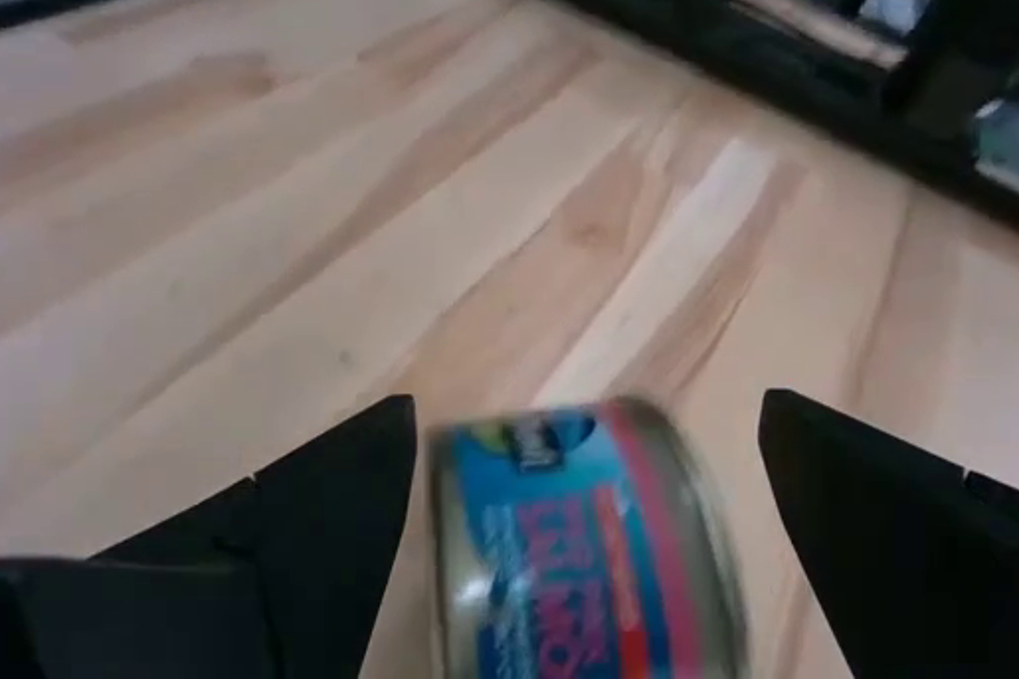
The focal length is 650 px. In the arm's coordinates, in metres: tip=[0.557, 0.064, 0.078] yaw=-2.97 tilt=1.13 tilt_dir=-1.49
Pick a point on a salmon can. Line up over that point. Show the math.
Salmon can: at (588, 586)
Where the gripper would land: (600, 442)
Error right in the picture ≈ -0.002 m
Error up in the picture ≈ -0.025 m
Picture right, in the arm's axes = (cos(yaw), sin(yaw)) = (cos(-2.97), sin(-2.97)) = (-0.985, -0.171)
Picture up, in the arm's axes = (-sin(yaw), cos(yaw)) = (0.171, -0.985)
Move = error right × picture right + error up × picture up = -0.002 × (-0.985, -0.171) + (-0.025) × (0.171, -0.985) = (-0.002, 0.025) m
New position = tip + move = (0.557, 0.064) + (-0.002, 0.025) = (0.555, 0.089) m
Length of the move = √((-0.002)² + 0.025²) = 0.025 m
Already lined up (within 0.02 m)? 0.025 ≥ 0.02, so no
